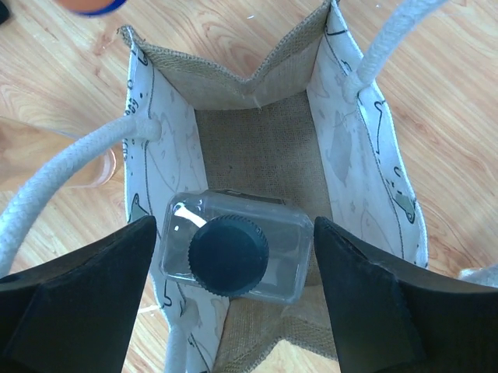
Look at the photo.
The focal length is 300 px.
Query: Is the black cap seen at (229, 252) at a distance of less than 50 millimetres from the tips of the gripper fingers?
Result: Yep.
